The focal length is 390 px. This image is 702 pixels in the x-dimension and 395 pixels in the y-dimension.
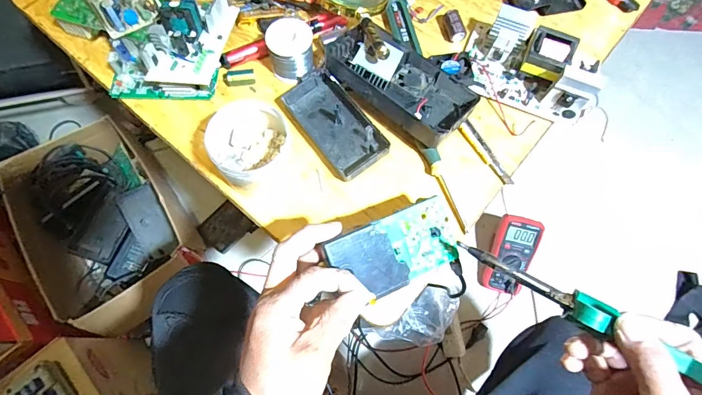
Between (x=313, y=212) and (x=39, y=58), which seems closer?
(x=313, y=212)

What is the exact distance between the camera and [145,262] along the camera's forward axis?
2.687 feet

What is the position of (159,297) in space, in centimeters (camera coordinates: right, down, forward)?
(-24.4, 12.8, 49.6)

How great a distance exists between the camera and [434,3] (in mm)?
525

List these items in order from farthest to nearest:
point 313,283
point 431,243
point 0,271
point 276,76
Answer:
point 0,271 → point 276,76 → point 431,243 → point 313,283

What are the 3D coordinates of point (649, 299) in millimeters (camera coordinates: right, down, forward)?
(738, 252, 960)

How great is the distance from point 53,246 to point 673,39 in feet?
5.540

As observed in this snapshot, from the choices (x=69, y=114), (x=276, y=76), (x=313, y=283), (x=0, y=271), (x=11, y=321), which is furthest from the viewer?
(x=69, y=114)

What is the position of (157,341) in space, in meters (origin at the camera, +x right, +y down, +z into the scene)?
(-0.238, 0.177, 0.478)

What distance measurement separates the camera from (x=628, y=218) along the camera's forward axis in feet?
3.454

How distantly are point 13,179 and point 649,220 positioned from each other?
4.937 feet

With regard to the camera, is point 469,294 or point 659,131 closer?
point 469,294

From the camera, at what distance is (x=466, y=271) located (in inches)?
37.04

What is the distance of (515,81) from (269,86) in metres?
0.302

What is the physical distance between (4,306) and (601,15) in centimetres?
101.9

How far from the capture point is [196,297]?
49.5 cm

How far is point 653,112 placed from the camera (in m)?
1.112

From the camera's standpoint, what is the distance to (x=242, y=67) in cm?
47.8

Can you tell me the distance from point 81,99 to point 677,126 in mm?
1664

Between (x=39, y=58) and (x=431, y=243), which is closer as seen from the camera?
(x=431, y=243)

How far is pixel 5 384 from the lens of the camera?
57.0 cm

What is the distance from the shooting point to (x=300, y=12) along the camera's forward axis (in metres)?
0.514

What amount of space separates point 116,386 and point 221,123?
54.6 centimetres
